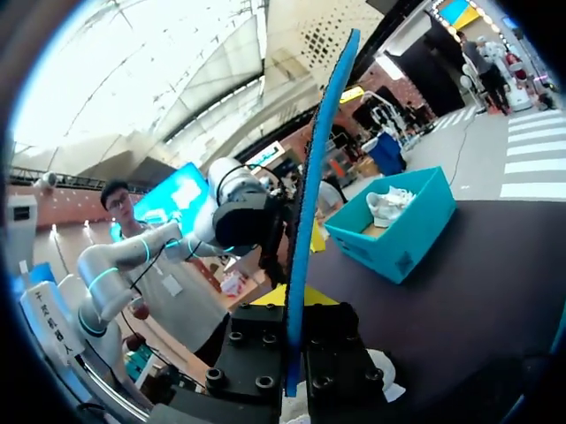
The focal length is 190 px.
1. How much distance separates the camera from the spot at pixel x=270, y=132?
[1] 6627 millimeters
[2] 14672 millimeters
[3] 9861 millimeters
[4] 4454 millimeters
1
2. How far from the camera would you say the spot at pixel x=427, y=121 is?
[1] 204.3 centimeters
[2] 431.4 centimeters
2
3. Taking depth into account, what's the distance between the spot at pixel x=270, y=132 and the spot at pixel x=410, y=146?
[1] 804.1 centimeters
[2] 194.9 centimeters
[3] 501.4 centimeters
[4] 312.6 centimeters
3
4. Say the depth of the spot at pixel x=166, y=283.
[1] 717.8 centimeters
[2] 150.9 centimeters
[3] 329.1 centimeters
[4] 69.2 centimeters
4
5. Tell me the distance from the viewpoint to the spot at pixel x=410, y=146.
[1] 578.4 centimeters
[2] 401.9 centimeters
2
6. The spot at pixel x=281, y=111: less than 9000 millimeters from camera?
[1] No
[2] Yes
2
